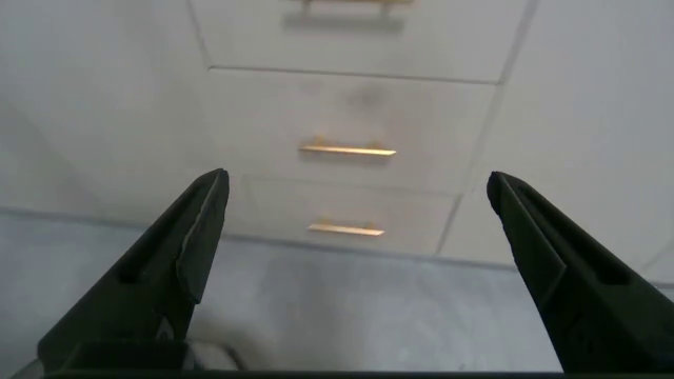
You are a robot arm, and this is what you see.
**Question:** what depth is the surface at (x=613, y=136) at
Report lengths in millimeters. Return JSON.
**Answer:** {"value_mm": 494}

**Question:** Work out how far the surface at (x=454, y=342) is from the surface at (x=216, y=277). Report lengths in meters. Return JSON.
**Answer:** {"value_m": 0.574}

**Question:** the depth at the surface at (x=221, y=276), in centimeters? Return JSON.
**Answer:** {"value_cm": 84.1}

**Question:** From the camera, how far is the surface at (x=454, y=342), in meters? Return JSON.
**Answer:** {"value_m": 0.763}

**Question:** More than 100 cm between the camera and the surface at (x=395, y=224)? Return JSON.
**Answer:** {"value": false}

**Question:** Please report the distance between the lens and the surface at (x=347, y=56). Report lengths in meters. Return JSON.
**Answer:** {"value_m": 0.454}

